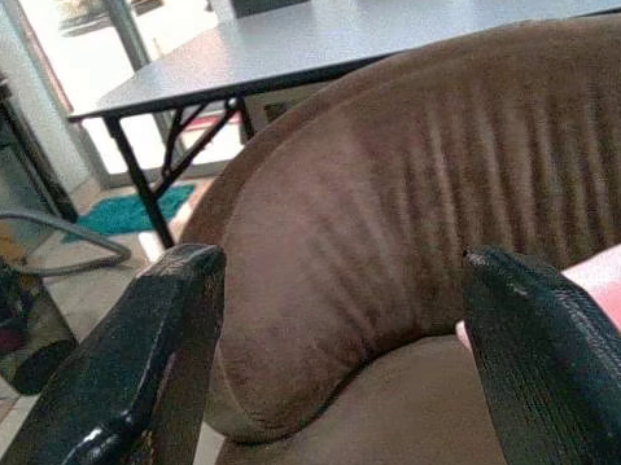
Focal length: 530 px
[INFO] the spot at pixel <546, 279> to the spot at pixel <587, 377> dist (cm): 2
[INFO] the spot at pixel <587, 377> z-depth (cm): 6
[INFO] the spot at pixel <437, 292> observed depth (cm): 71
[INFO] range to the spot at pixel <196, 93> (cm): 91
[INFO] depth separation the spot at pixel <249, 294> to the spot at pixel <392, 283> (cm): 9
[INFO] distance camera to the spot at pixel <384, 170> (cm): 68
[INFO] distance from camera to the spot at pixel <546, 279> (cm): 8
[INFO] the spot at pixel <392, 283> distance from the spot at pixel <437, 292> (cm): 6
